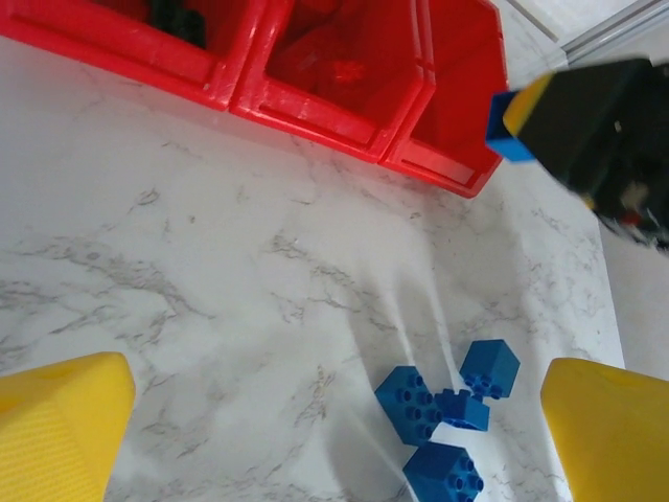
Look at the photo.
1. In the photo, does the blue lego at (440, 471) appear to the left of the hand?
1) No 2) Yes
1
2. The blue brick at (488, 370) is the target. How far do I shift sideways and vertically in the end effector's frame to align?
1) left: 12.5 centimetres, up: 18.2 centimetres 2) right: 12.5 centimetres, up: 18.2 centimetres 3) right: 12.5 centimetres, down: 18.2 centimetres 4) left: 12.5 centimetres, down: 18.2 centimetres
3
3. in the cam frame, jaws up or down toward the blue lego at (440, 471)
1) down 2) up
1
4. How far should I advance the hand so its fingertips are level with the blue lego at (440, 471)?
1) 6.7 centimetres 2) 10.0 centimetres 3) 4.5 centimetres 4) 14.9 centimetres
2
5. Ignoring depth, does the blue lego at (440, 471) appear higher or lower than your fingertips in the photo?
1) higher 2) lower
2
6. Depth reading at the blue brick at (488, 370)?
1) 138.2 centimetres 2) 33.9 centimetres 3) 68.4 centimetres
2
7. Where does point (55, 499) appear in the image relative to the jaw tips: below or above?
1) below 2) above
1
